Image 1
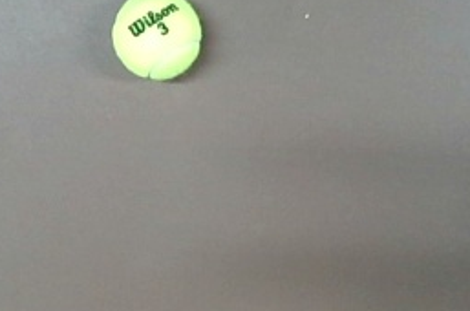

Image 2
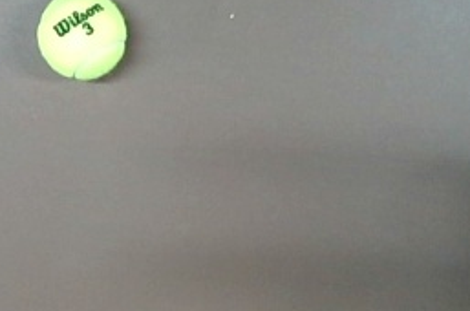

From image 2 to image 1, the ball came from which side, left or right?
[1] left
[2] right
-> 1
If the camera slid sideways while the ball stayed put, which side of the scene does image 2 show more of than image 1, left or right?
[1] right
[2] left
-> 1
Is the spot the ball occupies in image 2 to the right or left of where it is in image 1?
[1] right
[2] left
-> 2
